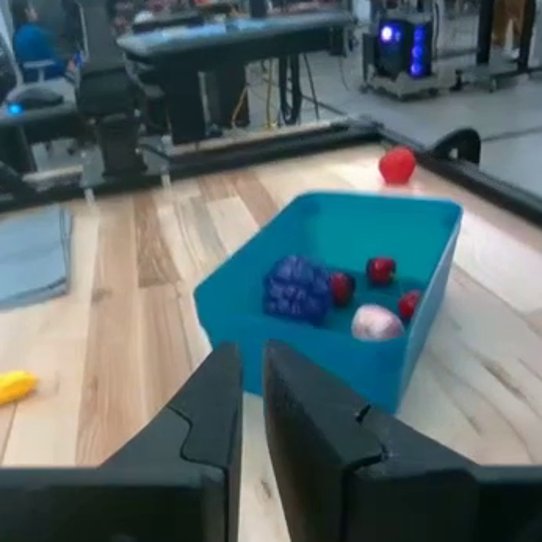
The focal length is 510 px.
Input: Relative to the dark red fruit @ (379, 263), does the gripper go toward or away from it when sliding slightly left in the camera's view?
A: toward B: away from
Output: B
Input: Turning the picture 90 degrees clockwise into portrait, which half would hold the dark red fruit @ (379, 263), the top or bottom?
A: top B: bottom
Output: B
